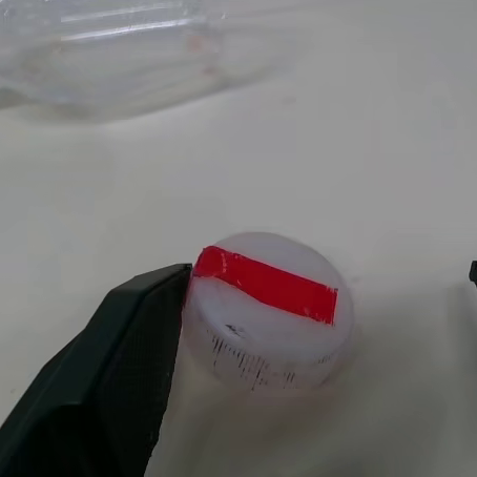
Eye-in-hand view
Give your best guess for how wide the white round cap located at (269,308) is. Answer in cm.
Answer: Looks like 3.7 cm.
